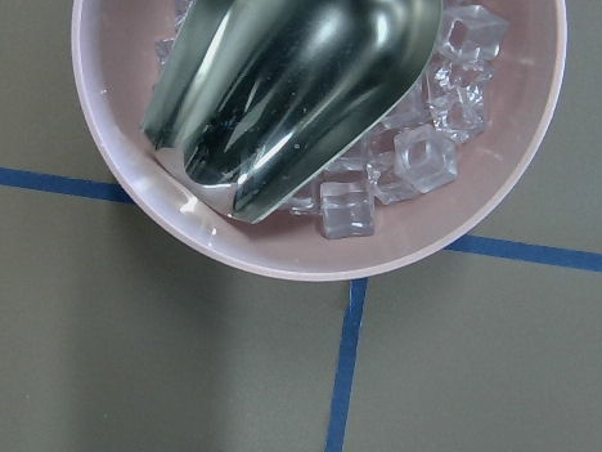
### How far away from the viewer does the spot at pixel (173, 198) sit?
Approx. 26.0 centimeters

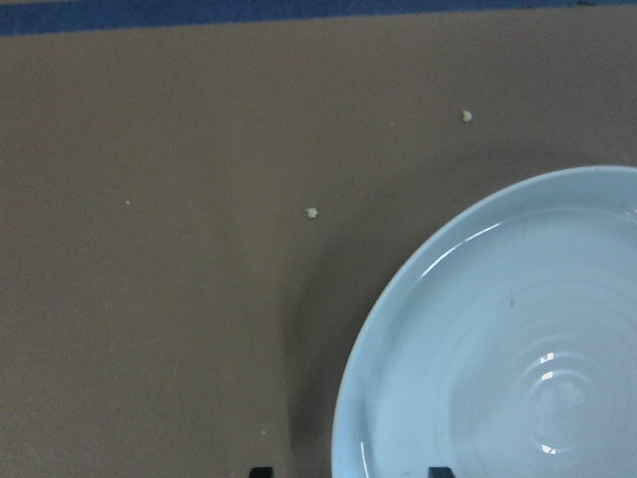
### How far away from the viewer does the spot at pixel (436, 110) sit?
Approx. 16.4 centimeters

